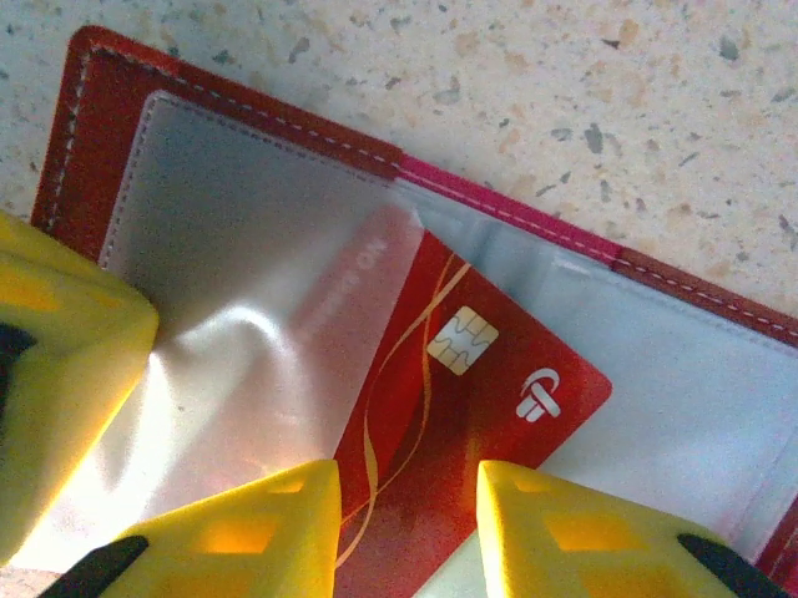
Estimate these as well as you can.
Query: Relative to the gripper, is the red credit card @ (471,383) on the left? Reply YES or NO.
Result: NO
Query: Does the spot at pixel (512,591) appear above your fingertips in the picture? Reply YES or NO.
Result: NO
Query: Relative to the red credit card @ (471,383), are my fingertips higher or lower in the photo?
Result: lower
